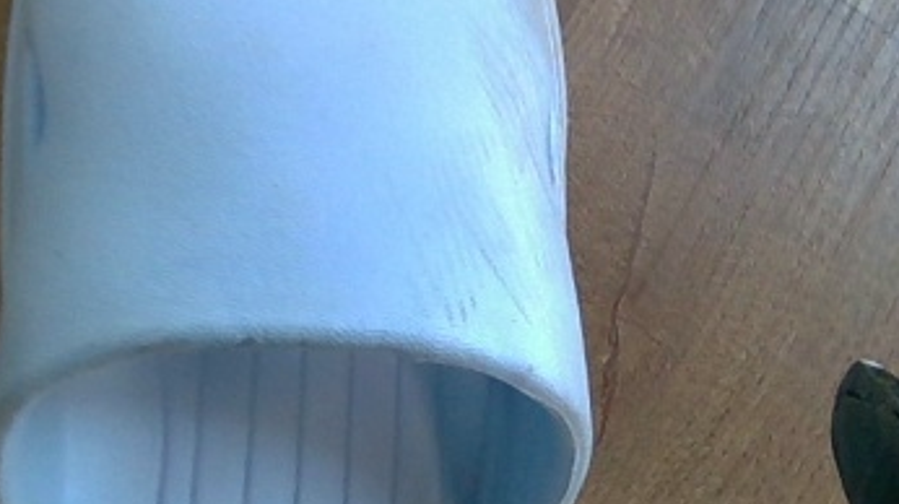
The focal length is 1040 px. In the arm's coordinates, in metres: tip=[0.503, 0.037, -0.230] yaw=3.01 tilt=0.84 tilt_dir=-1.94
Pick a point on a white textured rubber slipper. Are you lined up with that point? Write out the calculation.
White textured rubber slipper: at (287, 437)
Where the gripper would land, going straight down: (251, 415)
Offset right in the image ≈ 0.006 m
Offset up in the image ≈ -0.003 m
Image right, in the arm's axes = (cos(yaw), sin(yaw)) = (cos(3.01), sin(3.01)) = (-0.991, 0.131)
Image up, in the arm's axes = (-sin(yaw), cos(yaw)) = (-0.131, -0.991)
Move = offset right * image right + offset up * image up = 0.006 * (-0.991, 0.131) + (-0.003) * (-0.131, -0.991) = (-0.006, 0.004) m
Goal = tip + move = (0.503, 0.037) + (-0.006, 0.004) = (0.497, 0.041) m
Distance to move = sqrt((-0.006)^2 + 0.004^2) = 0.007 m
Lined up (within 0.02 m)? 0.007 < 0.02, so yes
